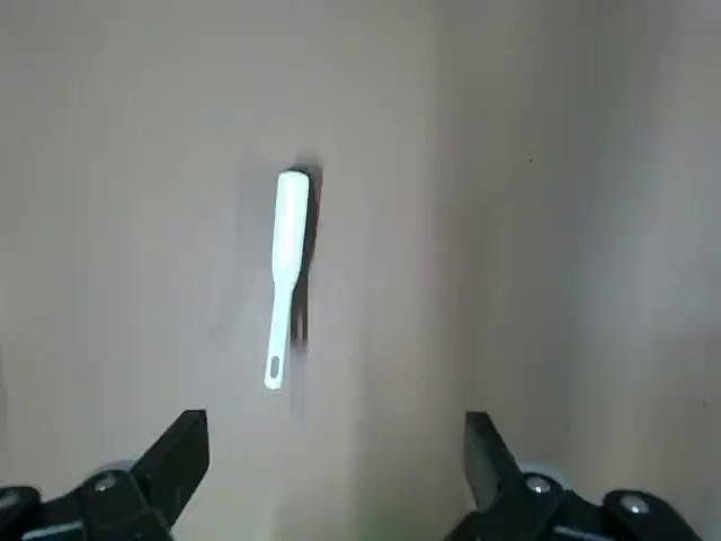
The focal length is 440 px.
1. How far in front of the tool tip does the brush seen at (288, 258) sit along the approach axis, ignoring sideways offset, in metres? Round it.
About 0.42 m along the axis.
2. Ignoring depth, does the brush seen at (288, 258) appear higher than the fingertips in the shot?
Yes.
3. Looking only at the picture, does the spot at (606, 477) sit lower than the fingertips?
Yes.
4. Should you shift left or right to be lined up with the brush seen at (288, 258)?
Easy: left.
